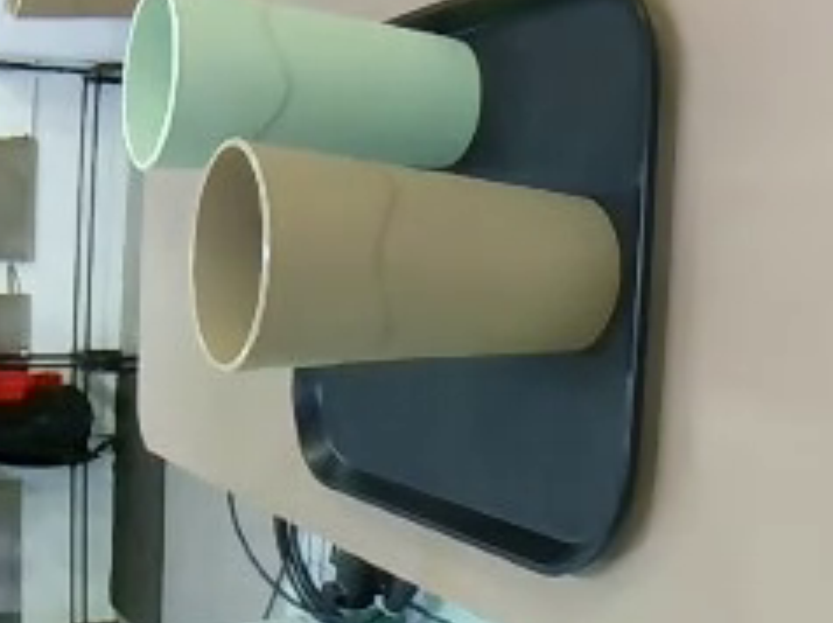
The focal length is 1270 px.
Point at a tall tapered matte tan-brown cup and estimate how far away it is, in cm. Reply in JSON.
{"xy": [327, 260], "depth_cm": 43.4}
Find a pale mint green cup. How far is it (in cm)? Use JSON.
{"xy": [218, 64], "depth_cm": 51.9}
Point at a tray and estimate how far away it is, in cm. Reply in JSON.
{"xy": [505, 453], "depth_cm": 58.8}
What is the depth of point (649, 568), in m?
0.50
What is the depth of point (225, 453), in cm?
94.7
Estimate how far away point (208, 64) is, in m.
0.52
